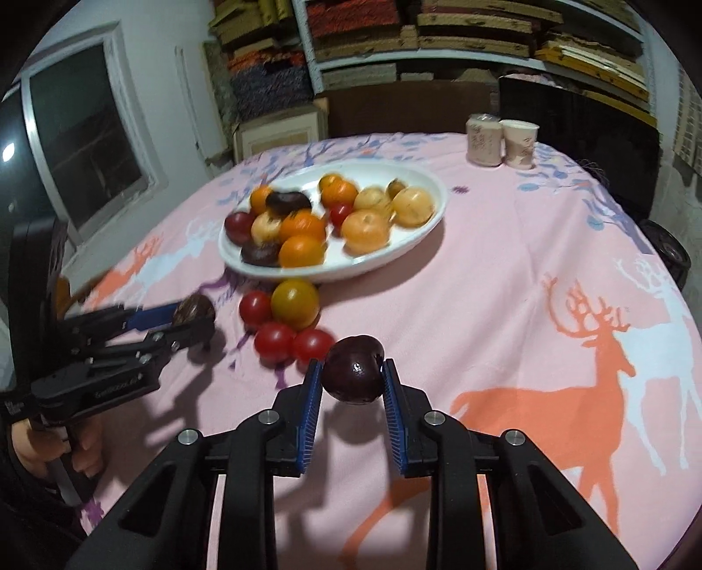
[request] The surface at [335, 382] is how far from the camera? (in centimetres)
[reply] 10.9
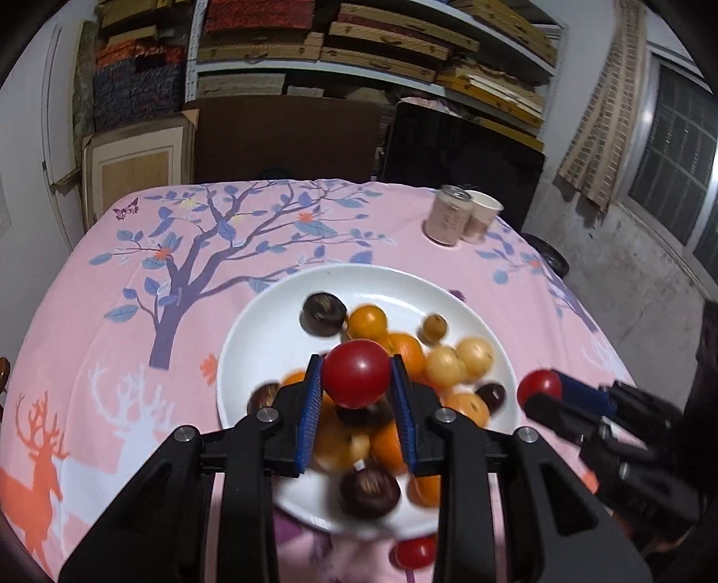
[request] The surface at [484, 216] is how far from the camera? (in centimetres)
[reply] 43.0
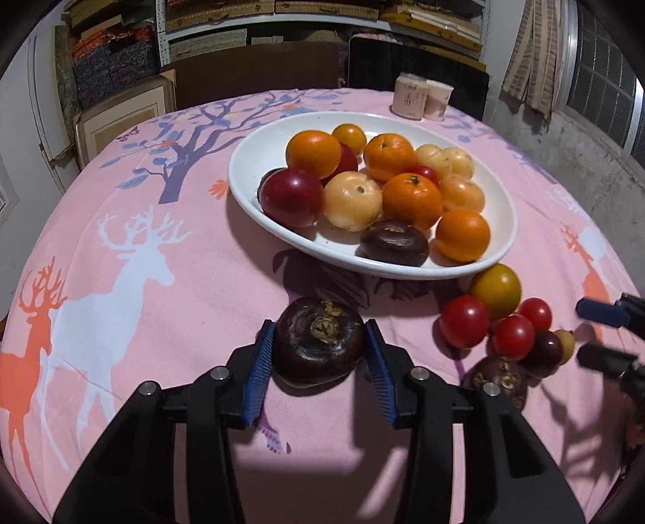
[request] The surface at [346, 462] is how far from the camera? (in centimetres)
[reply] 8.8
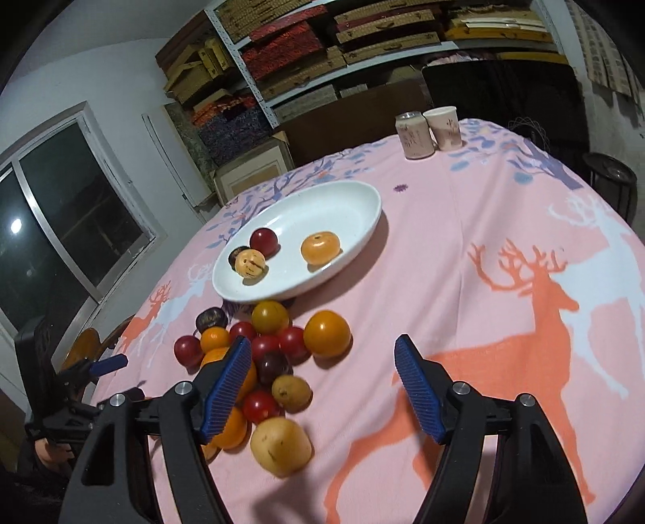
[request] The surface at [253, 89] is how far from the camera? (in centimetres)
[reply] 114.7
